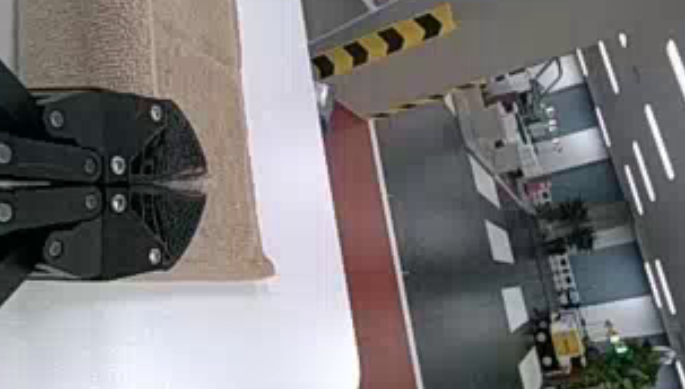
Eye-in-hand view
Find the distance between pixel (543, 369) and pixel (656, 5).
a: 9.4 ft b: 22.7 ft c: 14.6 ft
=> b
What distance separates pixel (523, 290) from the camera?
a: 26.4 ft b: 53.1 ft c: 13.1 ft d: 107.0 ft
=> a
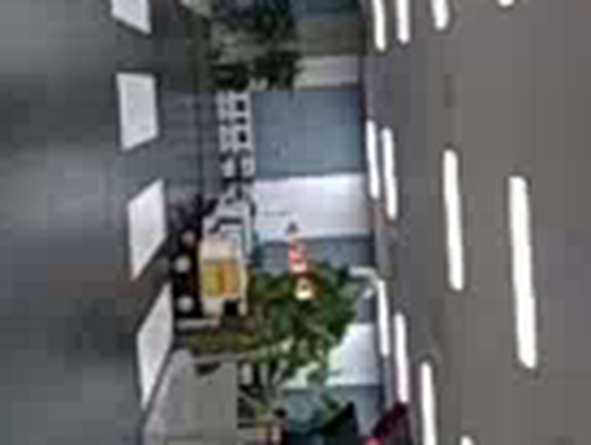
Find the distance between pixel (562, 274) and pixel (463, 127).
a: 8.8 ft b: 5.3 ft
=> a
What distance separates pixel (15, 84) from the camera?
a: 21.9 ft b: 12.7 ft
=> b
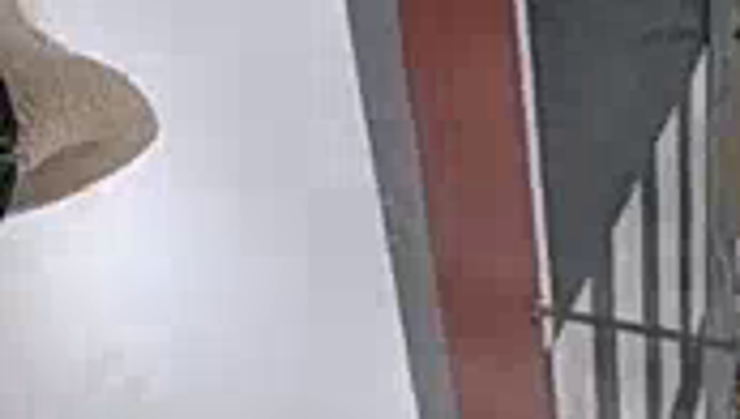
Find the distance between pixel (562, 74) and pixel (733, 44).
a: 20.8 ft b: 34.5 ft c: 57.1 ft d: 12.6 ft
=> d
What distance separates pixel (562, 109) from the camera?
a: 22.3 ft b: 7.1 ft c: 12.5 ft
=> c
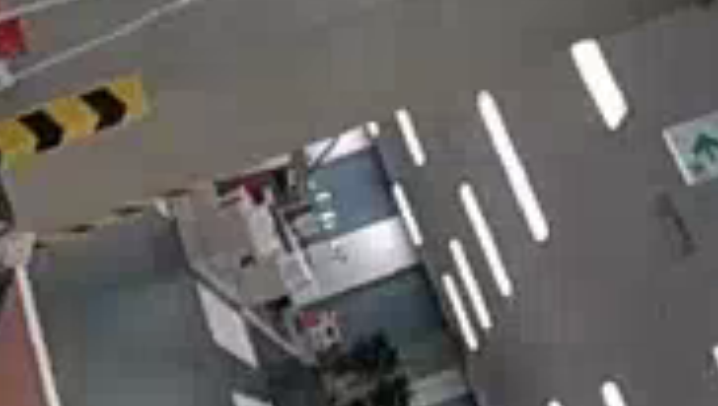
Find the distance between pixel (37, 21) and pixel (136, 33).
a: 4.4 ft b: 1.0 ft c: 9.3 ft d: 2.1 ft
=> b
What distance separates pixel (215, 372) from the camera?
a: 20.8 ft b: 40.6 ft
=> a
